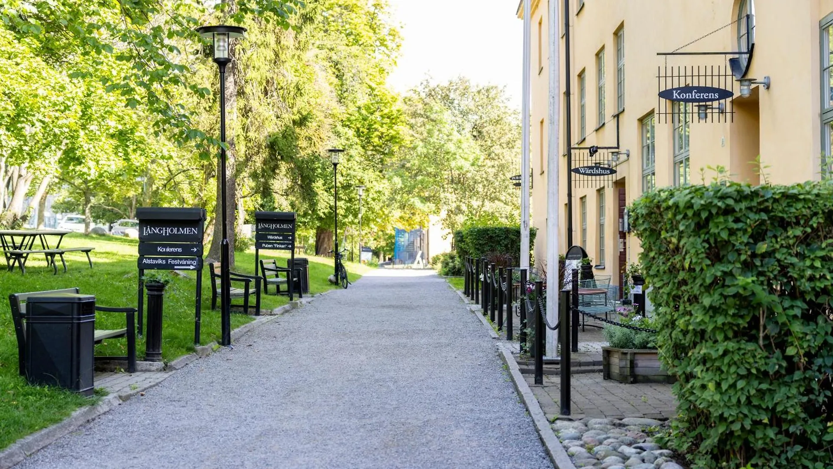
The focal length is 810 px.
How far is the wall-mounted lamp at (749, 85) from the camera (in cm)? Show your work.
Opposite edges: (739, 88), (770, 85)
Actual size ~ 37.1 cm
Size in pixels = sqrt((770 - 739)**2 + (88 - 85)**2) = 31 px
Depth = focal length * actual size / size in pixels = 810 * 37.1 / 31 = 969.4 cm
